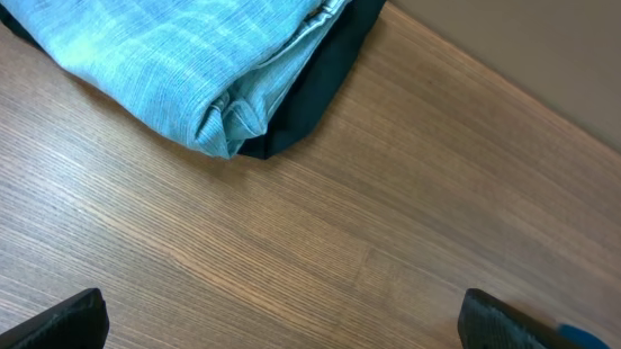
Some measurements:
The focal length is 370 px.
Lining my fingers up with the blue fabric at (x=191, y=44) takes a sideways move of 66 millimeters left.
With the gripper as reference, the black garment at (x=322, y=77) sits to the right.
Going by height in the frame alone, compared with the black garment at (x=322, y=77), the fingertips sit lower.
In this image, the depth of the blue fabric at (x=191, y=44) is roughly 257 millimeters.
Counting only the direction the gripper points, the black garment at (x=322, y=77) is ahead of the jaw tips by 281 millimeters.
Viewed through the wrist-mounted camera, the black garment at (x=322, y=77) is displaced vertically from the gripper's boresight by 6 millimeters up.
